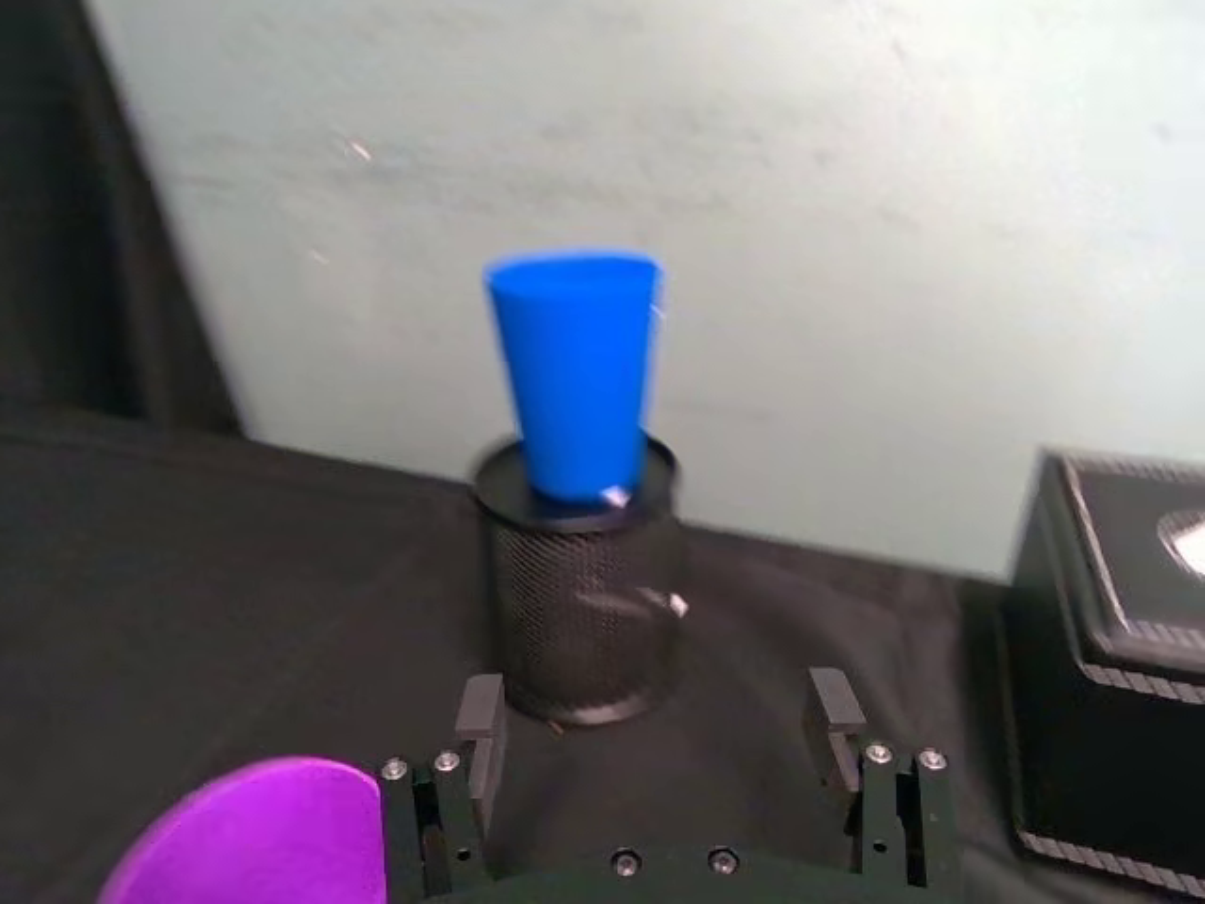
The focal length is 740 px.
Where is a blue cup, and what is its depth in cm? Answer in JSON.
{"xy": [571, 309], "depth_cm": 23.7}
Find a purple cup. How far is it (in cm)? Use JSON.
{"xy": [287, 829], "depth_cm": 19.2}
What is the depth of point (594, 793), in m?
0.274
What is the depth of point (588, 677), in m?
0.293
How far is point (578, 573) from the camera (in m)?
0.270
